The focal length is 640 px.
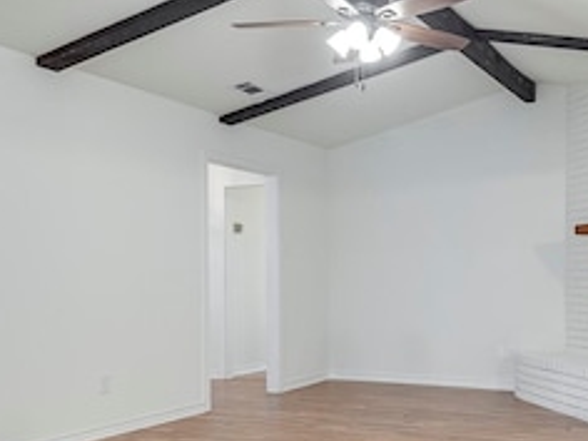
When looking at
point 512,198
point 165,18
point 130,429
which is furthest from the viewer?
point 512,198

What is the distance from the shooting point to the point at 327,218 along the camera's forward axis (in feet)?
25.3

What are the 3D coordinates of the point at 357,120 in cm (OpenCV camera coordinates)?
(73, -102, 692)

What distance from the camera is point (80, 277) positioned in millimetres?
5154

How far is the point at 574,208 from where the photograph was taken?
19.2 feet

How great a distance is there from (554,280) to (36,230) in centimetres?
438

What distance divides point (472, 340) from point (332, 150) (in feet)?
9.07

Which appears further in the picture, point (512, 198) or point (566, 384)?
point (512, 198)

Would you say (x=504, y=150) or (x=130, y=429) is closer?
(x=130, y=429)

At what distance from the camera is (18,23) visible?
4555 mm

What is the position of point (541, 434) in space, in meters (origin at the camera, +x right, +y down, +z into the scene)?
(1.82, 1.59, 4.36)

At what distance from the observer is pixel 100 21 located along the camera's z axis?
4604 mm

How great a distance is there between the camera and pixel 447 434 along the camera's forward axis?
4537 mm

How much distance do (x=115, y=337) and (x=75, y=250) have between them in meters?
0.73

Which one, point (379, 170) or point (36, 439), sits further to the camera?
point (379, 170)

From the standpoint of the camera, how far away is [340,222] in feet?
25.1

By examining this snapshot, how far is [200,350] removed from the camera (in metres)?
6.01

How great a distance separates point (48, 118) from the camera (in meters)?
5.06

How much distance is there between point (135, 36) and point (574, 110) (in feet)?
12.6

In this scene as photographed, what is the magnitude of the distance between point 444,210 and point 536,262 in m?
1.20

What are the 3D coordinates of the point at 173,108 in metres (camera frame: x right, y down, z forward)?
(-0.90, -0.90, 5.93)

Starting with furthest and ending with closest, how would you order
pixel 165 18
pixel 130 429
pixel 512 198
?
1. pixel 512 198
2. pixel 130 429
3. pixel 165 18

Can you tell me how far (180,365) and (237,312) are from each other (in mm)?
2567
